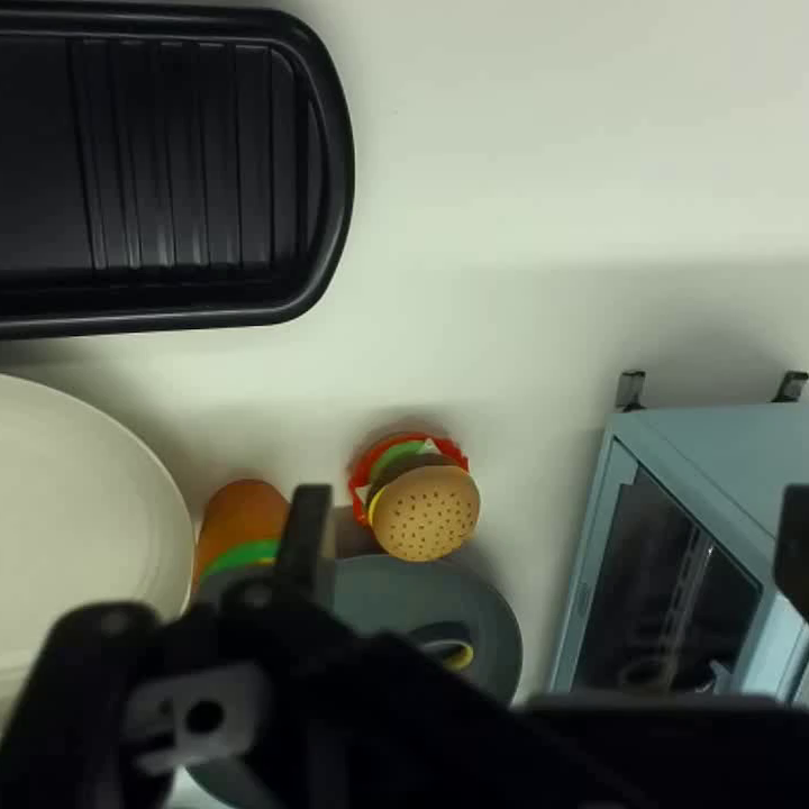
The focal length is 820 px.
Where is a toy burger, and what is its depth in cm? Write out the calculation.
Position in the image: (411, 484)
Endpoints: (393, 436), (436, 557)
Span in pixels = √((436 - 393)² + (557 - 436)²) = 128 px
True span ≈ 7.8 cm
Distance = focal length · true span / span in pixels = 820 · 7.8 / 128 = 50.0 cm
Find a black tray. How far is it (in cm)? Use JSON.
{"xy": [61, 170], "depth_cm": 40.2}
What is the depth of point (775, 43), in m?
0.468
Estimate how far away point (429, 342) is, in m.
0.500
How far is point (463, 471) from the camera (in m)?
0.500
